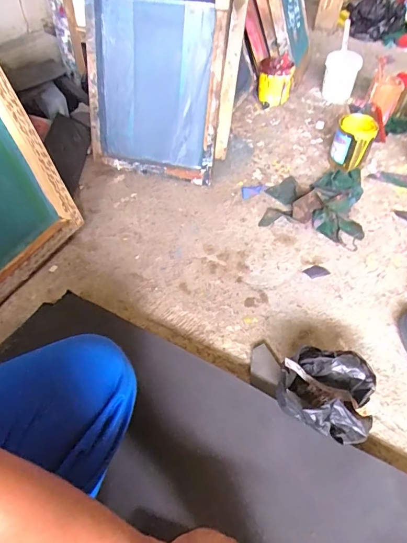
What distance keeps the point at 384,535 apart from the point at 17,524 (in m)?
0.474

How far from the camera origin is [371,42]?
1694 millimetres

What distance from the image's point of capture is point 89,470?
486mm

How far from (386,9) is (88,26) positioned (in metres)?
1.346

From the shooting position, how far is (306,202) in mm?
979

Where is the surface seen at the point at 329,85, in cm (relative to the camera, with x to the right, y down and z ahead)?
(44.4, -65.5, 135.7)

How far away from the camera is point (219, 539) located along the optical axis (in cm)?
45.8

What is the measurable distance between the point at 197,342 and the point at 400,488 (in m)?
0.406

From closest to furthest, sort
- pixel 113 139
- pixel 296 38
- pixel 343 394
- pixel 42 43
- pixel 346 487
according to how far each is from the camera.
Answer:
pixel 346 487 < pixel 343 394 < pixel 113 139 < pixel 42 43 < pixel 296 38

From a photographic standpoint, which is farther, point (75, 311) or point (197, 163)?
point (197, 163)

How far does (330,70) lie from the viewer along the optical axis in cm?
133.6

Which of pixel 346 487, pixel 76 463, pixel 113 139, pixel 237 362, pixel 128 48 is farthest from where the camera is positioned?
pixel 113 139

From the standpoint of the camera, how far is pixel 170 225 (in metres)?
0.987

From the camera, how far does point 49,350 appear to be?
0.553 m

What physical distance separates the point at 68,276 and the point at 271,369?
486 mm

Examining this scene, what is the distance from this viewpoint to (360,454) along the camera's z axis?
1.953 ft

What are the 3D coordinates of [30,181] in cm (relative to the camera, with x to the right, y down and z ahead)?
(-38.1, -19.7, 84.8)

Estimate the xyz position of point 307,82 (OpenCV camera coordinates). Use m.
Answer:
(0.396, -0.719, 1.472)

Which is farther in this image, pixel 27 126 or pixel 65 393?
pixel 27 126

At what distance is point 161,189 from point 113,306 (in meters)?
0.396

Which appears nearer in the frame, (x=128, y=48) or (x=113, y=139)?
(x=128, y=48)

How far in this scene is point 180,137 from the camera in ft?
3.476

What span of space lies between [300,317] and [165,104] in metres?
0.665
